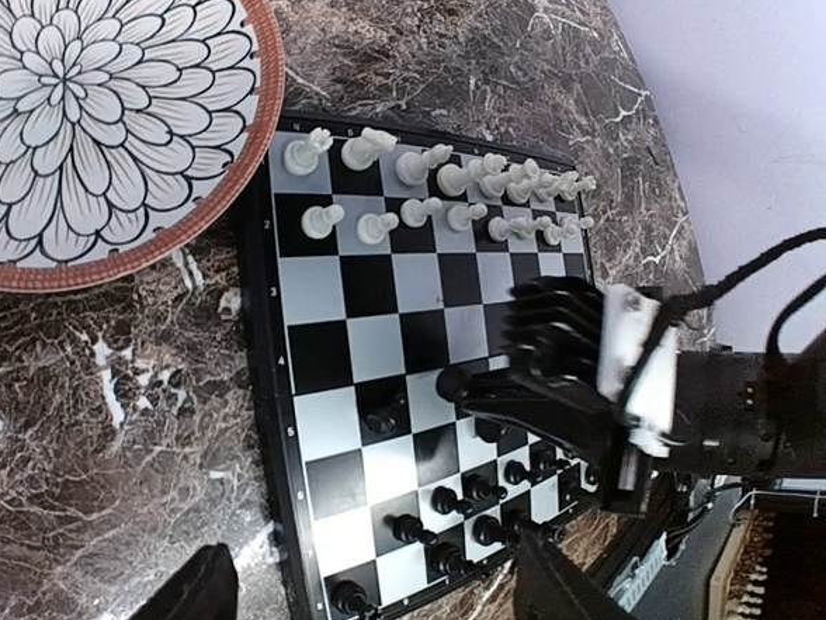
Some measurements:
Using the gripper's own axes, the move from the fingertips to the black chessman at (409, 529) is 21 mm to the right, 115 mm down and 109 mm forward.
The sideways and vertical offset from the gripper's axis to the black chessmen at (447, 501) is 43 mm to the right and 111 mm down.
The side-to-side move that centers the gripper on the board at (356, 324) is 7 mm to the left.
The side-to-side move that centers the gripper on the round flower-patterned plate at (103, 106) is 124 mm to the left.
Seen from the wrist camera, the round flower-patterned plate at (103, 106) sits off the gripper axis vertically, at 98 mm up.
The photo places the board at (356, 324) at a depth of 240 mm.
